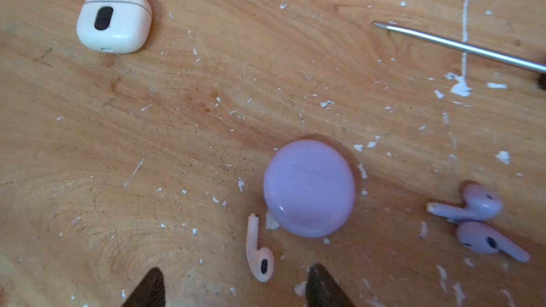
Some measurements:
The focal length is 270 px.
Copying the photo's arrangement of the loose white earbud at column 261, row 254 and the screwdriver at column 524, row 62 onto a shelf, which side would the screwdriver at column 524, row 62 occupy, right or left?
(A) left
(B) right
B
Horizontally in the camera view, the space between the screwdriver at column 524, row 62 and the loose white earbud at column 261, row 254 lies on which side of the loose white earbud at column 261, row 254, right or left?
(A) left
(B) right
B
